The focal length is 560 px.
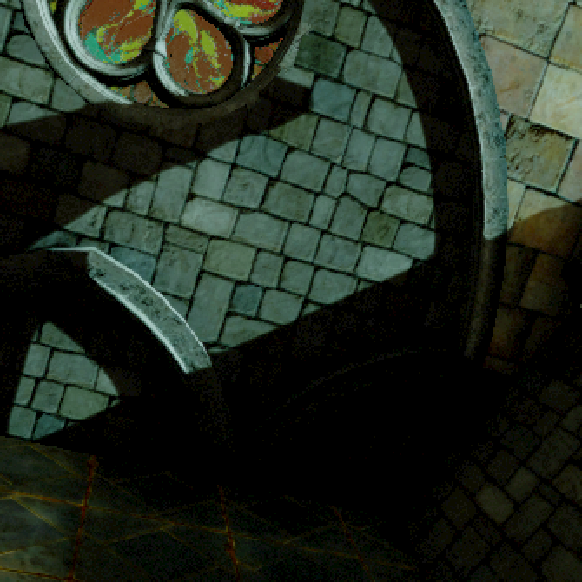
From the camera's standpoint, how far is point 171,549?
5102mm

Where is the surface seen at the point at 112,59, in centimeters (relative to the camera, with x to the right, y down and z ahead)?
(-364, -471, 1051)

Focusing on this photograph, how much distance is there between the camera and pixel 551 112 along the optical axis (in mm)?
6527

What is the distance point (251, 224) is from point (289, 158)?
83 cm

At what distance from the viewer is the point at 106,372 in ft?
19.3

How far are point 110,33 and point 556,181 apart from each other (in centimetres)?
860

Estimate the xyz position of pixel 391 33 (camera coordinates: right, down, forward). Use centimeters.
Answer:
(107, -282, 592)

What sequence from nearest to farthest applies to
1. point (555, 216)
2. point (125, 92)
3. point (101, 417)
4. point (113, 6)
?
1. point (101, 417)
2. point (555, 216)
3. point (113, 6)
4. point (125, 92)

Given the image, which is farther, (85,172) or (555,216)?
(555,216)

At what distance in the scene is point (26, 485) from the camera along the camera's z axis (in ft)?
17.0

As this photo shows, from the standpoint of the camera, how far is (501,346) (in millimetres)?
7065

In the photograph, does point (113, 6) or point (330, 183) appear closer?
point (330, 183)

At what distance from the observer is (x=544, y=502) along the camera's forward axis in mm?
5866

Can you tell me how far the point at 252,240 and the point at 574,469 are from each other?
3860 millimetres

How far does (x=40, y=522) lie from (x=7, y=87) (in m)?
4.06

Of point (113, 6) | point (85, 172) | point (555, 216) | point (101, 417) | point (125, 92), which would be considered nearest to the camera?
point (85, 172)

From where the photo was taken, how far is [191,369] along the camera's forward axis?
606 cm

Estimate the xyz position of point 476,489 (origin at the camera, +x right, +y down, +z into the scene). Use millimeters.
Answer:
(1966, 2093, 6537)

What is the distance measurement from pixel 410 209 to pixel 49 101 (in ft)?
13.4

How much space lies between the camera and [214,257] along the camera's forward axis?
6.02 meters

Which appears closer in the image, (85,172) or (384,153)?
(85,172)

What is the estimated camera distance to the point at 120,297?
5.62 meters

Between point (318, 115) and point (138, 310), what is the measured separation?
112 inches
